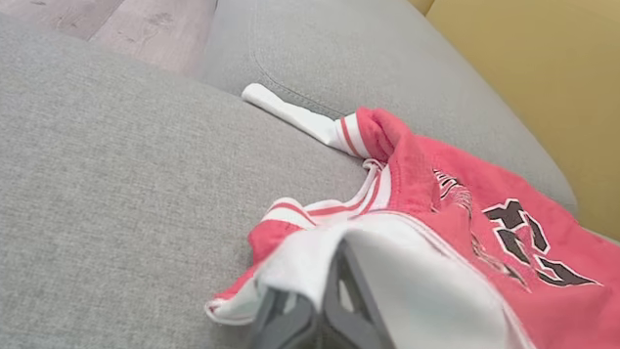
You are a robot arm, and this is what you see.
Between the point at column 142, row 315 and the point at column 76, row 51, the one lying at greater depth is the point at column 76, row 51.
Between the point at column 568, row 97 and the point at column 259, row 147, the one lying at greater depth is the point at column 568, row 97.
Between the point at column 171, row 33 and the point at column 612, row 113, the one lying at greater depth is the point at column 171, row 33.
The depth of the point at column 503, row 155 is 64.7 cm.
The 3D distance between the point at column 142, row 315 and the point at column 171, row 33 comes to 134.2 cm.
The segment joining the point at column 612, row 113 and the point at column 568, row 97 has a length of 11.0 cm.
Going straight from the point at column 259, row 147 to the point at column 503, row 155 covers 45.5 cm.
